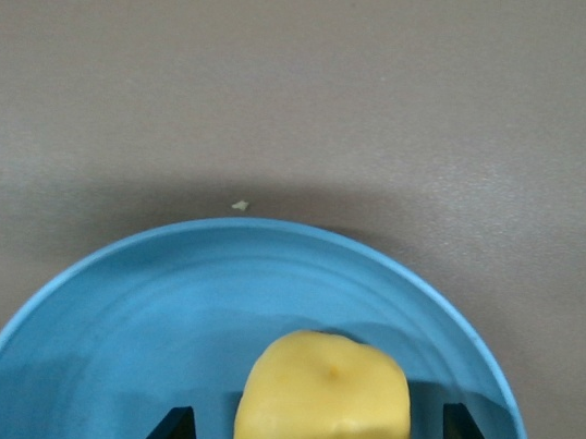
Q: Tell me the end-effector-frame translation to the blue plate @ (x=137, y=327). Use inches. Use signs: + is right and up and forward.
A: (-2.6, 1.4, -0.1)
Q: Exercise: find the lateral displacement from the fingertips to the potato @ (x=321, y=435). Use inches. Use signs: + is right.
A: 0.1
